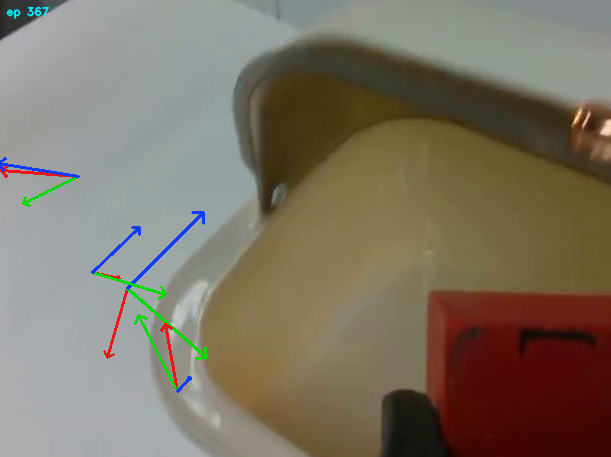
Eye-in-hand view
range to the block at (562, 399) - 4.0 in
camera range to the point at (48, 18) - 30.9 in
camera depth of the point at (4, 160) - 24.7 in
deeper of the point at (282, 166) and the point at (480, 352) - the point at (282, 166)
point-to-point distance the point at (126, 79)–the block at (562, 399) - 25.8 in
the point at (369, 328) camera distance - 18.9 in
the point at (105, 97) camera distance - 26.9 in
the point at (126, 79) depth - 27.6 in
